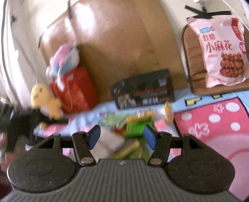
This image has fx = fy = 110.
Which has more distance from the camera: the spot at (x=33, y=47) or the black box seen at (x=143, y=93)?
spot at (x=33, y=47)
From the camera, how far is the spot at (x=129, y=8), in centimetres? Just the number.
32.8
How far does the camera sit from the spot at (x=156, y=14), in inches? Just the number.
12.2
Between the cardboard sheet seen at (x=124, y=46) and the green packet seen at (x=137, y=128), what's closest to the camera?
green packet
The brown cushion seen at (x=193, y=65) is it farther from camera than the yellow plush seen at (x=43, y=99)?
no
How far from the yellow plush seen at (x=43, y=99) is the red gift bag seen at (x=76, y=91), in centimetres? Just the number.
17.1
